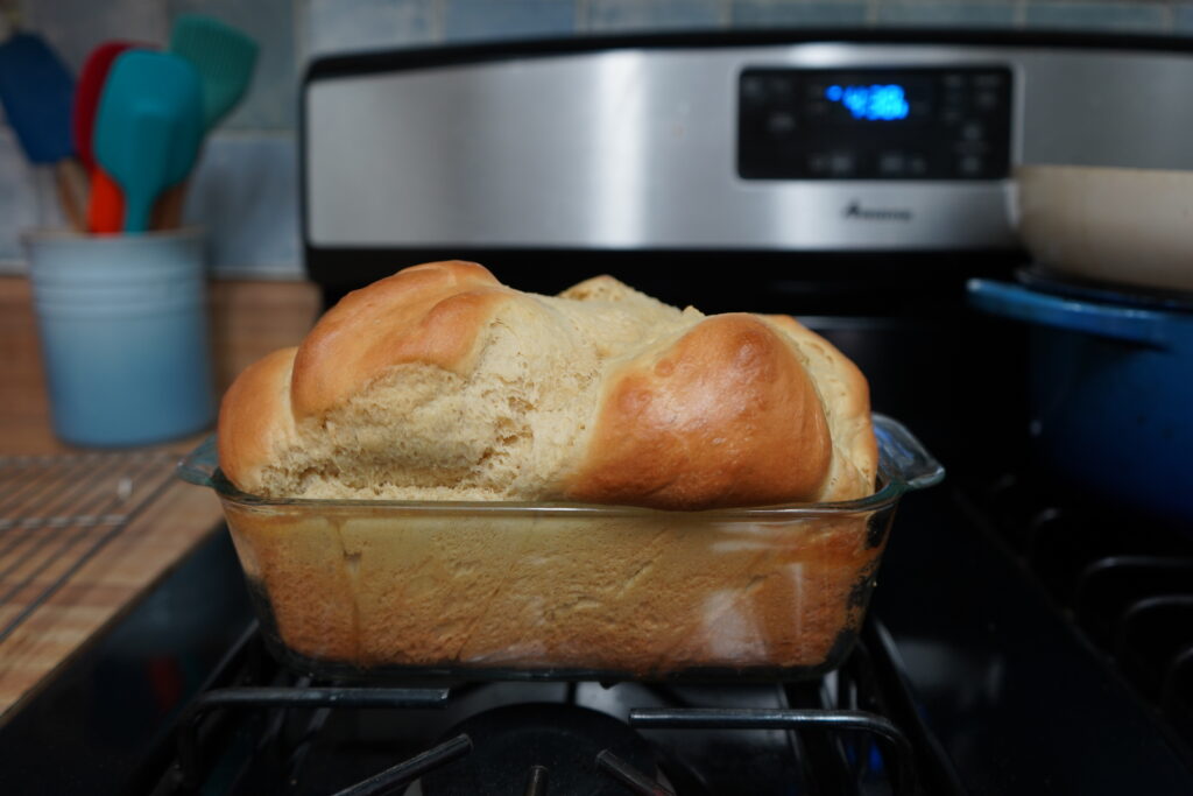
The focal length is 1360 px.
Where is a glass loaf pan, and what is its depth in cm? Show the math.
Position in the image: (560, 583)
Edges: (251, 589), (872, 577)
Size in pixels = √((872 - 251)² + (589 - 577)²) = 621 px
Physical size ≈ 25.1 cm
Depth = focal length · physical size / size in pixels = 1360 · 25.1 / 621 = 55.0 cm
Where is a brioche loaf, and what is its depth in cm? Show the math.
Position in the image: (549, 438)
Edges: (219, 457), (868, 491)
Size in pixels = √((868 - 219)² + (491 - 457)²) = 650 px
Physical size ≈ 26.0 cm
Depth = focal length · physical size / size in pixels = 1360 · 26.0 / 650 = 54.4 cm
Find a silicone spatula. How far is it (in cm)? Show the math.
Position in the image: (216, 77)
Edges: (173, 227), (224, 23)
Size in pixels = √((224 - 173)² + (227 - 23)²) = 210 px
Physical size ≈ 13.9 cm
Depth = focal length · physical size / size in pixels = 1360 · 13.9 / 210 = 90.0 cm
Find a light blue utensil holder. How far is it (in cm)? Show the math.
Position in the image: (122, 335)
Edges: (101, 237), (147, 444)
Size in pixels = √((147 - 101)² + (444 - 237)²) = 212 px
Physical size ≈ 14.4 cm
Depth = focal length · physical size / size in pixels = 1360 · 14.4 / 212 = 92.4 cm
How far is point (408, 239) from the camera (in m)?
0.86
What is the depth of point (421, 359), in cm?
53.2
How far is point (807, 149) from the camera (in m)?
0.81
